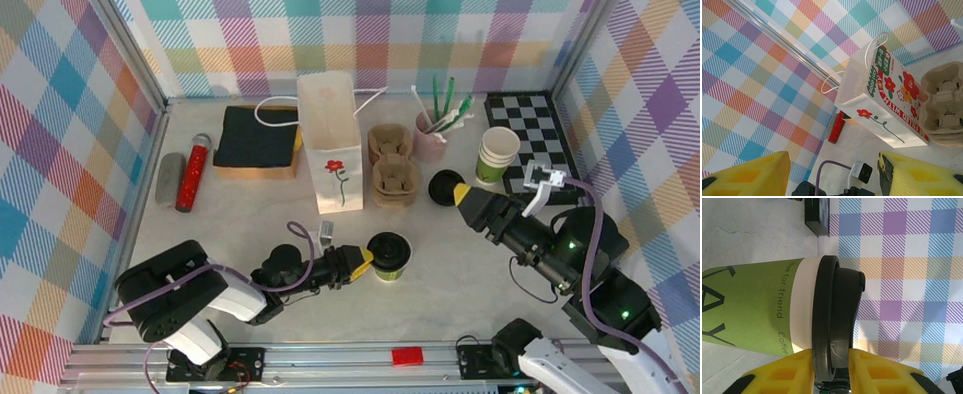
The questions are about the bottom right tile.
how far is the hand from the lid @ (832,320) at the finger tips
Around 22 millimeters to the lid @ (832,320).
